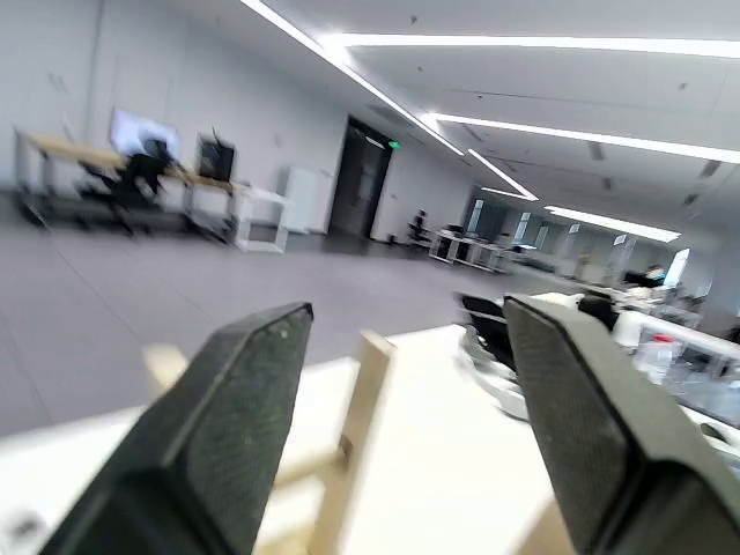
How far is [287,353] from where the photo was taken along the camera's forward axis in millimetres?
84

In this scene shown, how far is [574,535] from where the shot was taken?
6.7 cm

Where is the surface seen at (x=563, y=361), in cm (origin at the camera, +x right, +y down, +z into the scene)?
(3.4, 1.3, 6.7)

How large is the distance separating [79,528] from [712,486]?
8.3cm

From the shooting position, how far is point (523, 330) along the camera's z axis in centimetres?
8.5

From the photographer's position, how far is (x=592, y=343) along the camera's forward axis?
6.7 centimetres

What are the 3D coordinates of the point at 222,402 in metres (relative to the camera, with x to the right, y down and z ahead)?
(-0.027, 0.018, 0.058)

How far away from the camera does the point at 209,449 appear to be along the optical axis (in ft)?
0.179

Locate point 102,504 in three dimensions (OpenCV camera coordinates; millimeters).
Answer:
(-35, 26, 43)

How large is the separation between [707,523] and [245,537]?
0.240 ft

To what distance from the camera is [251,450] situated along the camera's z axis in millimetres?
66

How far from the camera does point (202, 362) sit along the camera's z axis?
0.209 feet

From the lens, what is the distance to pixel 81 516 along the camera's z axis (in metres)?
0.043

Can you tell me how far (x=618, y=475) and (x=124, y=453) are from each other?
0.074 metres

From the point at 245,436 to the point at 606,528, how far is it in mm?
65

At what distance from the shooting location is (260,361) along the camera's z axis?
71mm
